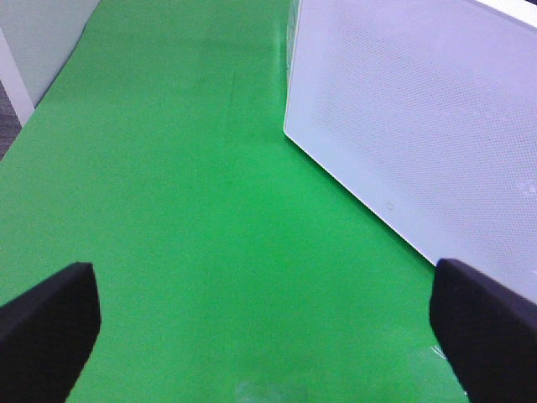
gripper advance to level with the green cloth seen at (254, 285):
242 millimetres
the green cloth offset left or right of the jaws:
left 9 millimetres
